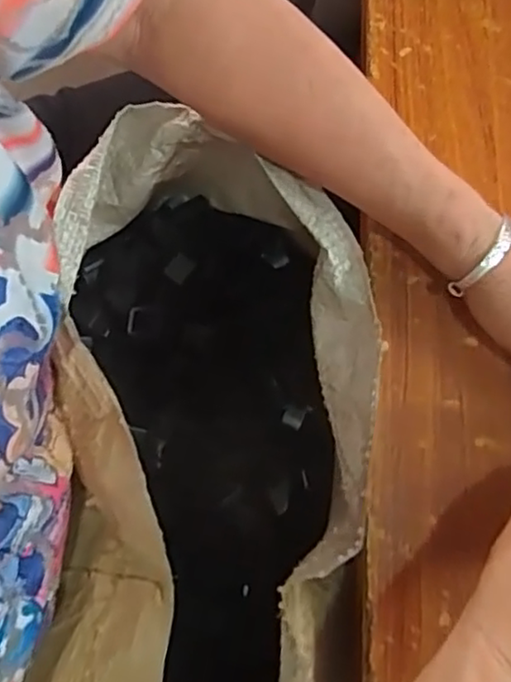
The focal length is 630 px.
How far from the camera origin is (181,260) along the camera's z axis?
472mm

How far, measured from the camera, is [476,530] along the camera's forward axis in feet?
1.244

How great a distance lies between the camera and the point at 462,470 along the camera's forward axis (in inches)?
15.09

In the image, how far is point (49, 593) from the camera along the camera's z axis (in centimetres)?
35.9

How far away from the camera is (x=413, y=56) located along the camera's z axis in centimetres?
40.0

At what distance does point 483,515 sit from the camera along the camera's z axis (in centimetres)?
38.1

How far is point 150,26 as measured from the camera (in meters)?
0.286

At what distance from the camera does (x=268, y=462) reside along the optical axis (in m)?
0.467

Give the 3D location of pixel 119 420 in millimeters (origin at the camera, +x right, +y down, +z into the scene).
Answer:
(-72, 36, 375)

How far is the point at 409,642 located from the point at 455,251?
0.680ft

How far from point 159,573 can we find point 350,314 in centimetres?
17.1

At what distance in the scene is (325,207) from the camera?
369 mm

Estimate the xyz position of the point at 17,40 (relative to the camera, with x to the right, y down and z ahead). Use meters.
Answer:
(-0.097, -0.124, 0.246)

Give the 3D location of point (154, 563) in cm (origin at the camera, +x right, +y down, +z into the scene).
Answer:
(-5.2, 11.0, 38.8)

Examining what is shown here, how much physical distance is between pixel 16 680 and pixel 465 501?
0.766ft
